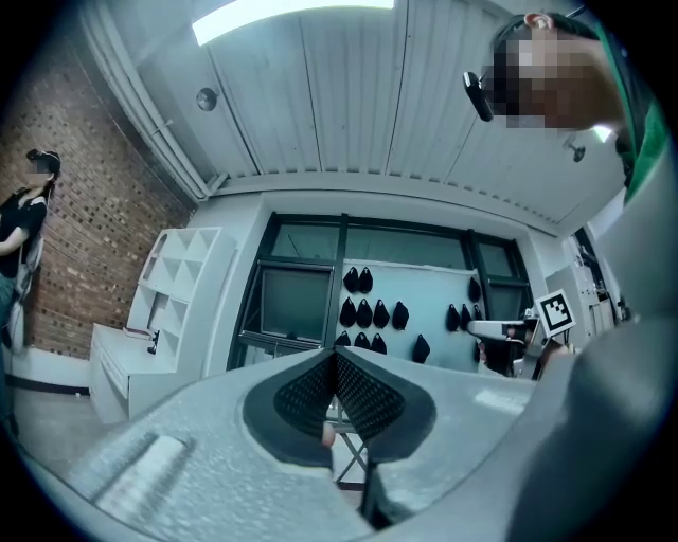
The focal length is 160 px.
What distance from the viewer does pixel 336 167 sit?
5.493 feet

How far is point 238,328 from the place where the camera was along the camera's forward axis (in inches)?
55.07

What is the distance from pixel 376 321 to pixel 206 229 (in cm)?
177.6

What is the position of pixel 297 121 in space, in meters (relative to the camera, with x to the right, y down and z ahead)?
(-0.368, -1.404, 1.206)

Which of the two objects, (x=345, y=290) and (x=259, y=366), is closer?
(x=259, y=366)

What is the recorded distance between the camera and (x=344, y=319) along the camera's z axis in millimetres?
1460

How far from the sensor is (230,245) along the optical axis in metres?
1.31

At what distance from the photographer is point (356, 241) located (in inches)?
78.23

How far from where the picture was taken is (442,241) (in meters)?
1.92

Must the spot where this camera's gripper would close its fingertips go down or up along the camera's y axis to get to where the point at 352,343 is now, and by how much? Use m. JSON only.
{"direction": "down", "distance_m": 0.655}

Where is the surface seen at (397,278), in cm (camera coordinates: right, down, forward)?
(66.3, 12.6, 164.7)

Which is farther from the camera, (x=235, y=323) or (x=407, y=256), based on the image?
(x=407, y=256)

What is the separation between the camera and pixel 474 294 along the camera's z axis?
1.47 meters

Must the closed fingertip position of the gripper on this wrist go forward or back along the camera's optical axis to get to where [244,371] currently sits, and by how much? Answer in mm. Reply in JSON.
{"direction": "back", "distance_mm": 35}

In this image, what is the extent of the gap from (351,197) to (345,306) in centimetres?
116.4

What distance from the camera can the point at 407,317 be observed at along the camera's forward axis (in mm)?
1390

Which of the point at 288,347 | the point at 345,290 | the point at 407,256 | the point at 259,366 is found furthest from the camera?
the point at 407,256

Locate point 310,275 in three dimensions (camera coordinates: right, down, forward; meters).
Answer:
(-0.271, 0.095, 1.754)

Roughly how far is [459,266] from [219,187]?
11.051ft

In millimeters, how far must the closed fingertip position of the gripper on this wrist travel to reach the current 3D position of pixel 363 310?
1418

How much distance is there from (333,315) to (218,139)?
2332mm

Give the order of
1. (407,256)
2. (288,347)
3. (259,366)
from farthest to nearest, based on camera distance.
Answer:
(407,256), (288,347), (259,366)

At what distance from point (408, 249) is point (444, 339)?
1.11m

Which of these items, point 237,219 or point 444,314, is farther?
point 237,219

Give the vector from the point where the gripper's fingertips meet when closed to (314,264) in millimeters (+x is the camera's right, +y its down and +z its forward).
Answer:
(-231, -85, 1546)

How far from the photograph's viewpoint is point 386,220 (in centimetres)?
193.1

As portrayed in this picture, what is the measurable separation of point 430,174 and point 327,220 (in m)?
1.36
